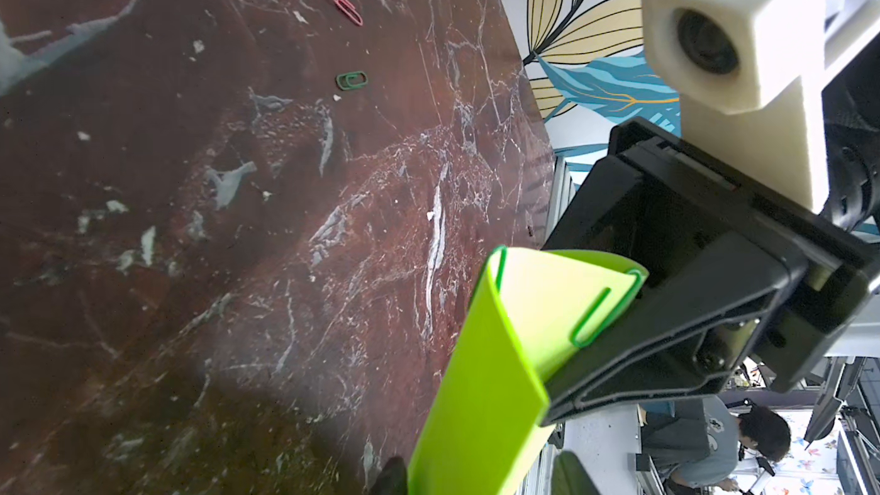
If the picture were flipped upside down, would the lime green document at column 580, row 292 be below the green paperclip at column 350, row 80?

no

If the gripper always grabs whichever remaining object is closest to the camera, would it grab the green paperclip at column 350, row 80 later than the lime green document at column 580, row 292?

yes

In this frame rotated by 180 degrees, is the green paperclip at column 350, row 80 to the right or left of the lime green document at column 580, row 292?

right

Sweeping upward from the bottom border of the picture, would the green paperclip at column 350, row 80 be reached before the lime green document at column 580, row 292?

no

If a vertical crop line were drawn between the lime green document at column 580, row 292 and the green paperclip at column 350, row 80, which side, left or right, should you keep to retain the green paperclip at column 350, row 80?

left

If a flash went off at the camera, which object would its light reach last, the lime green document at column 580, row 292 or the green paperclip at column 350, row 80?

the green paperclip

